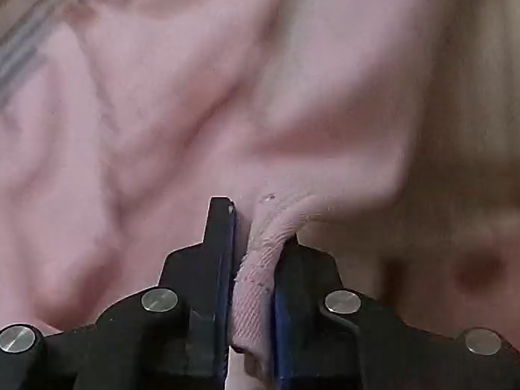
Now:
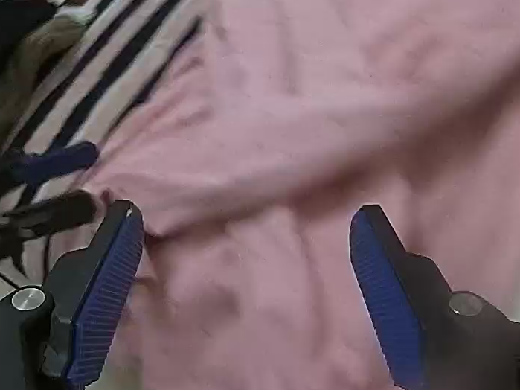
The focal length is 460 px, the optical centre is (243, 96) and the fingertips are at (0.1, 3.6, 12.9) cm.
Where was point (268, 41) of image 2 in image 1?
[40, 122]
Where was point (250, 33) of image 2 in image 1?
[29, 118]
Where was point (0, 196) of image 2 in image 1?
out of view
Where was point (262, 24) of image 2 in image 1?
[38, 109]
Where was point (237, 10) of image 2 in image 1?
[27, 103]
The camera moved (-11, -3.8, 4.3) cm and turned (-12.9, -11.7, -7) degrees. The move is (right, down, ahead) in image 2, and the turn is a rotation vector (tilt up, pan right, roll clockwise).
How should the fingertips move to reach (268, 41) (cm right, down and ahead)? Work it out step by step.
In image 1: (40, 122)
Lens distortion: too large to triangulate
Estimated depth ≈ 33.5 cm
Right of the camera = (x − centre x) × depth ÷ focal length = (268 − 243) × 33.5 ÷ 460 = 1.8 cm
Down from the camera = (y − centre y) × depth ÷ focal length = (41 − 96) × 33.5 ÷ 460 = -4.0 cm
From the fingertips = (right, down, depth) − fingertips = (1.8, -4.0, 33.5) − (0.1, 3.6, 12.9) = (1.7, -7.6, 20.6) cm
Between the fingers? no
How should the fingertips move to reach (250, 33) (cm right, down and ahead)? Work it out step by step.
In image 1: (29, 118)
Lens distortion: too large to triangulate
Estimated depth ≈ 34.7 cm
Right of the camera = (x − centre x) × depth ÷ focal length = (250 − 243) × 34.7 ÷ 460 = 0.5 cm
Down from the camera = (y − centre y) × depth ÷ focal length = (33 − 96) × 34.7 ÷ 460 = -4.8 cm
From the fingertips = (right, down, depth) − fingertips = (0.5, -4.8, 34.7) − (0.1, 3.6, 12.9) = (0.4, -8.4, 21.8) cm
Between the fingers? no
